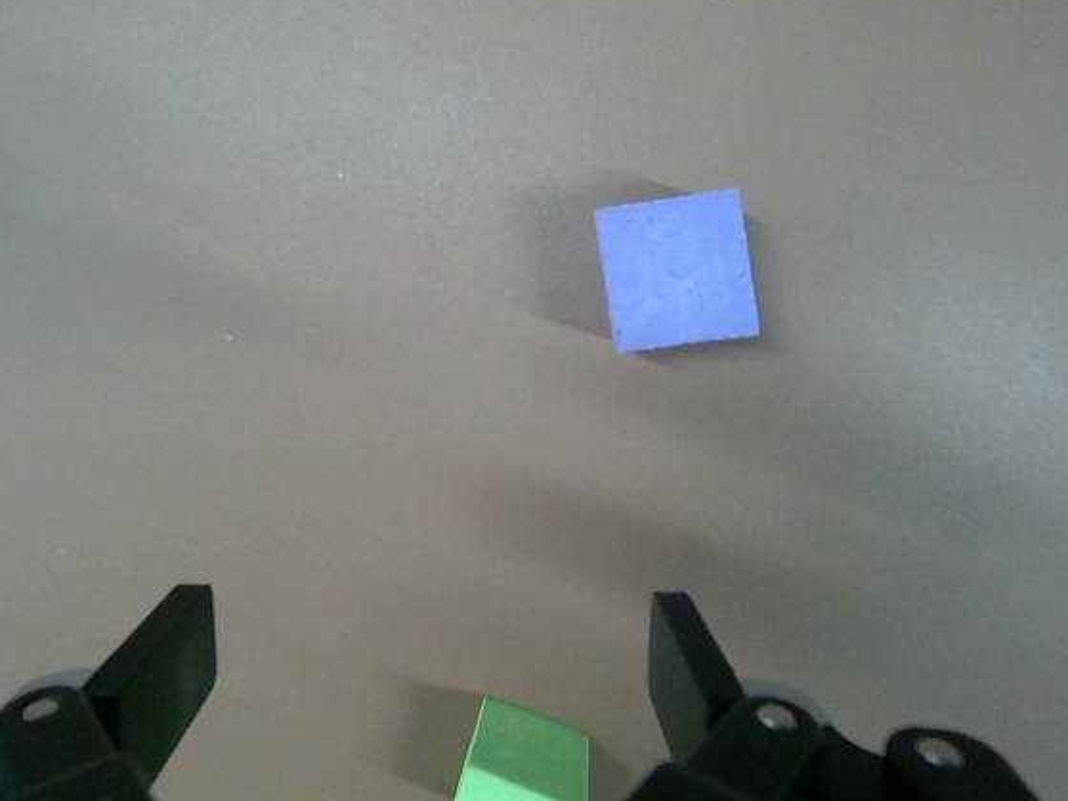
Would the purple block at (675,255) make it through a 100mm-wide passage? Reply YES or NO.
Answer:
YES
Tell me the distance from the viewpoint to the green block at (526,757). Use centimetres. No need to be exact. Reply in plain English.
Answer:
In camera coordinates, the green block at (526,757) has a depth of 37cm.
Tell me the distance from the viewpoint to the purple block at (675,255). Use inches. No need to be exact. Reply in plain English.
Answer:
Seen from the camera, the purple block at (675,255) lies at a depth of 12in.
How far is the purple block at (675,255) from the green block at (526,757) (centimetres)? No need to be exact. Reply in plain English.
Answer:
Going straight from the purple block at (675,255) to the green block at (526,757) covers 26cm.
